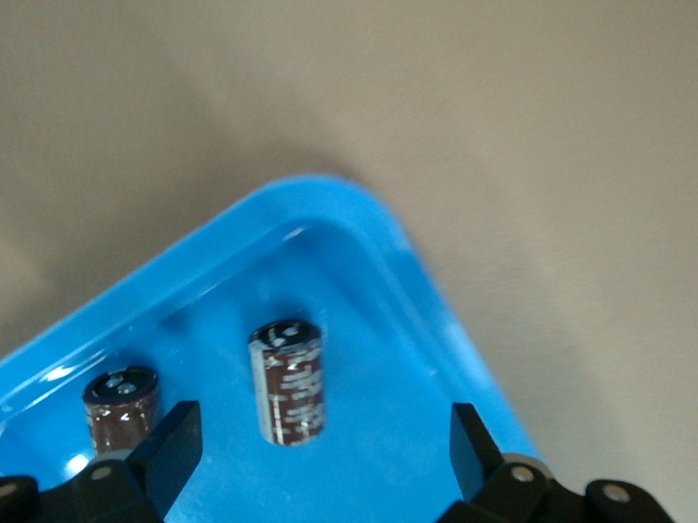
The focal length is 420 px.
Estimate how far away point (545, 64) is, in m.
0.162
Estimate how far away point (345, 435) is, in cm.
21.4
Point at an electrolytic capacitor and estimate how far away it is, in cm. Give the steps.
Location: (288, 381)
Edge pixels: (283, 321), (295, 444)
Span in pixels = √((295 - 283)² + (444 - 321)²) = 124 px
Physical span ≈ 5.3 cm
Depth = focal length · physical span / span in pixels = 420 · 5.3 / 124 = 18.0 cm
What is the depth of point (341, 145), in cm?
17.1
